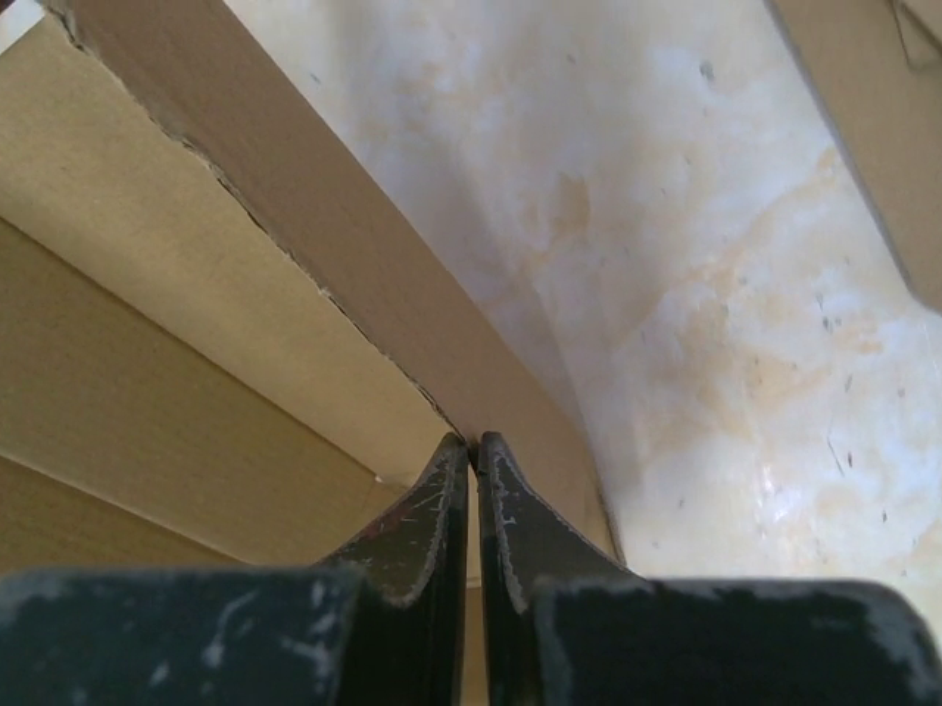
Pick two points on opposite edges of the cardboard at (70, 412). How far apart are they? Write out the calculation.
Physical size ≈ 4.7 cm
Opposite edges: (33, 468), (138, 313)
Size in pixels = √((138 - 33)² + (468 - 313)²) = 187 px
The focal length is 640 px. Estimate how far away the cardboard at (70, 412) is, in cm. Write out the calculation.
Distance = focal length × physical size / size in pixels = 640 × 4.7 / 187 = 16.1 cm
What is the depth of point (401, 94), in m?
0.242
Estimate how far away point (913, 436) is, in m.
0.179
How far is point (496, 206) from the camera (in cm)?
23.0
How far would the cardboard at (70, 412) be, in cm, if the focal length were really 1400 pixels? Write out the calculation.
Distance = focal length × physical size / size in pixels = 1400 × 4.7 / 187 = 35.2 cm
